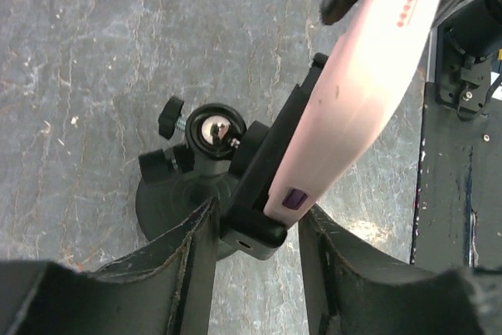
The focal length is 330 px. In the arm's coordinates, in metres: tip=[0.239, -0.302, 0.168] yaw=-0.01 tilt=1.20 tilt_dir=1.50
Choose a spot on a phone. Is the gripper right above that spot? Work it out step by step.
Phone: pixel (367, 73)
Spot straight below the gripper: (259, 204)
Offset right in the image ≈ 0.004 m
Offset up in the image ≈ 0.002 m
Image right, in the arm's axes = (cos(yaw), sin(yaw)) = (cos(-0.01), sin(-0.01)) = (1.000, -0.010)
Image up, in the arm's axes = (-sin(yaw), cos(yaw)) = (0.010, 1.000)
Move = offset right × image right + offset up × image up = 0.004 × (1.000, -0.010) + 0.002 × (0.010, 1.000) = (0.004, 0.002) m
New position = tip + move = (0.239, -0.302) + (0.004, 0.002) = (0.243, -0.300) m
Length of the move = √(0.004² + 0.002²) = 0.004 m
Lined up (within 0.02 m)? 0.004 < 0.02, so yes
